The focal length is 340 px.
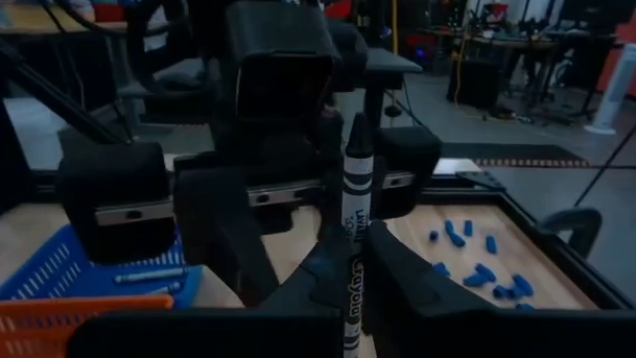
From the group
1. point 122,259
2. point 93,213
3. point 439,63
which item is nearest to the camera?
point 93,213

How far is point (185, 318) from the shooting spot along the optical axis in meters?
0.035

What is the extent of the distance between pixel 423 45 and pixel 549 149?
2.583 metres

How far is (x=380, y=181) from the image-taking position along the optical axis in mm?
176

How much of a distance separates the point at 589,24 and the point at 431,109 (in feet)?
5.710

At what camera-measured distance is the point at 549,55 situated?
369.6 centimetres

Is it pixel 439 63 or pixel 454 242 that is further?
pixel 439 63

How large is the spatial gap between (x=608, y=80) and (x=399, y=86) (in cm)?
417.0

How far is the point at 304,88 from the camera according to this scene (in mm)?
154

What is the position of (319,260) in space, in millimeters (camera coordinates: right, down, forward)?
(0, 19, 78)

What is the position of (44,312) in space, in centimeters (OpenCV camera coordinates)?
(-21.0, 10.3, 25.8)

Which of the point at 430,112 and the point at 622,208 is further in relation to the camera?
the point at 430,112

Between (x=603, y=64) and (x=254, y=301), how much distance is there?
473.2cm

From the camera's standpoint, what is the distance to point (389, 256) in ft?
0.264

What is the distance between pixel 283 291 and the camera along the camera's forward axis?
6.4 cm

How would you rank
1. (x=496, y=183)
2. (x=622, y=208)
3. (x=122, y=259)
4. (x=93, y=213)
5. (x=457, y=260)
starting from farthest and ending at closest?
(x=622, y=208) → (x=496, y=183) → (x=457, y=260) → (x=122, y=259) → (x=93, y=213)

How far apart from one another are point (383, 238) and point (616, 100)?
14.585 ft

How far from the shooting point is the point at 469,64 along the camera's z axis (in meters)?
3.908

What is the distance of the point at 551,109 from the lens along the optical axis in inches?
151.72

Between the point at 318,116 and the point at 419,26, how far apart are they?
5.342 m

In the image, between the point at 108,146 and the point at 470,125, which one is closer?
the point at 108,146

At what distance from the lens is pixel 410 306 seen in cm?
6.1

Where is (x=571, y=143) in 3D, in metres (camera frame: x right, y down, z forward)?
(2.416, -0.338, 3.187)
